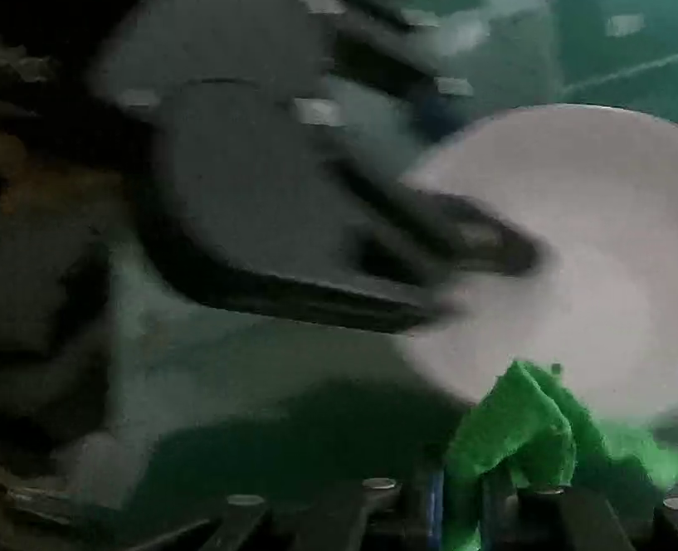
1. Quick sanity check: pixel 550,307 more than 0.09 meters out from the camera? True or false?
true
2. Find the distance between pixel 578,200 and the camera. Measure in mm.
It's about 186 millimeters away.
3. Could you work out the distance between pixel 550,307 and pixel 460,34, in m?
Best guess: 0.215 meters.
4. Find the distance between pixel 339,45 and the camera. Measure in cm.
Looks like 16.6 centimeters.
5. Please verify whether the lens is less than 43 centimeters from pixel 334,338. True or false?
true
